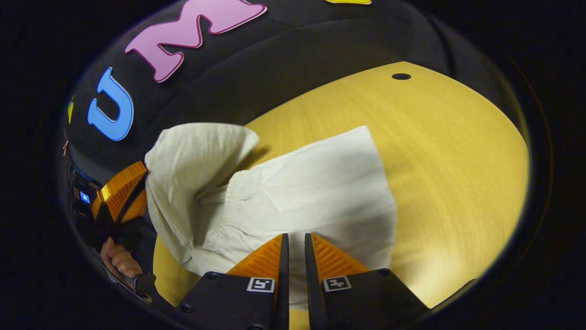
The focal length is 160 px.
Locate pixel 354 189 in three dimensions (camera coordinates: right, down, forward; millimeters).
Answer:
(74, 33, 179)

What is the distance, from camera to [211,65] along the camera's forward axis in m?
0.310

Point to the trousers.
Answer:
(313,193)

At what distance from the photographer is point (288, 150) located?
1.073 ft

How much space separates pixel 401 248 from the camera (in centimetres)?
11.4

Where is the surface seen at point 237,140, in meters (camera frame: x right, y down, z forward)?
(-0.105, -0.053, 0.286)

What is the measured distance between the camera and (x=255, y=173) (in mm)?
274

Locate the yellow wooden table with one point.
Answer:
(447, 173)

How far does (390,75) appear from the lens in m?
0.323

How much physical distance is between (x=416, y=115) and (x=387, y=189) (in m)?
0.181

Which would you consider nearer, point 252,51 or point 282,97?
point 252,51

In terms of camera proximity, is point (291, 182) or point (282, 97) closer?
point (291, 182)

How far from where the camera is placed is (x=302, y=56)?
344 mm

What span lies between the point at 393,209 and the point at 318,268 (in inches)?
4.43

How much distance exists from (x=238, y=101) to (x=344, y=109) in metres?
0.315

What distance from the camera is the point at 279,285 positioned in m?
0.068

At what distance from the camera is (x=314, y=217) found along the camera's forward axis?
18.0 centimetres

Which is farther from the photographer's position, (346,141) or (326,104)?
(326,104)

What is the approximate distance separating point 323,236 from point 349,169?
0.098m
